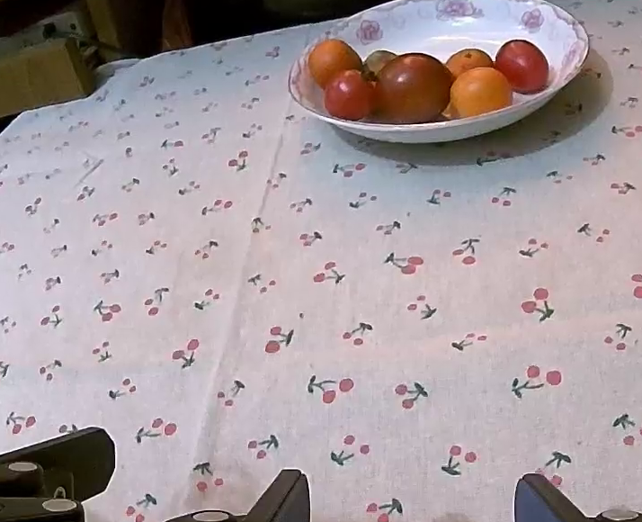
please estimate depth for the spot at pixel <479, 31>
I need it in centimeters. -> About 43.8 cm.
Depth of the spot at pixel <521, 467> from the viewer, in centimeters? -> About 21.5 cm.
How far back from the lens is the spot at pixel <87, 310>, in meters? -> About 0.345 m.
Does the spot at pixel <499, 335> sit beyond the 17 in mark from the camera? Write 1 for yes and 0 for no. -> 0
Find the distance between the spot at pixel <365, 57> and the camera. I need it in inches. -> About 17.6 in.
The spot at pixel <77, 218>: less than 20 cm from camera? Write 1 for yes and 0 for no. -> 0
